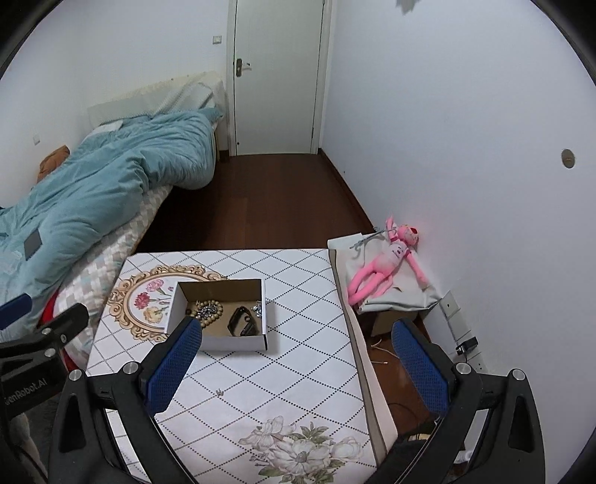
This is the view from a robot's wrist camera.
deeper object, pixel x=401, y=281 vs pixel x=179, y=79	Pixel x=179, y=79
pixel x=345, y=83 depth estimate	1.33 meters
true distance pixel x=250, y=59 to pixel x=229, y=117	0.61 meters
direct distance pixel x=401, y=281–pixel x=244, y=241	0.83 meters
